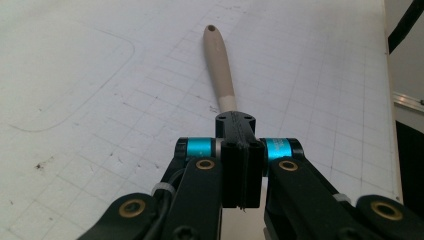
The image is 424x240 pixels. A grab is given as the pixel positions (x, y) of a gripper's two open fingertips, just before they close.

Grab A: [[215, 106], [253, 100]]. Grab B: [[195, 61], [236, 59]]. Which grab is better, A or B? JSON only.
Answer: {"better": "B", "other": "slips"}

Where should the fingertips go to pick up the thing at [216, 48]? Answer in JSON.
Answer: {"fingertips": [[197, 66], [238, 64]]}

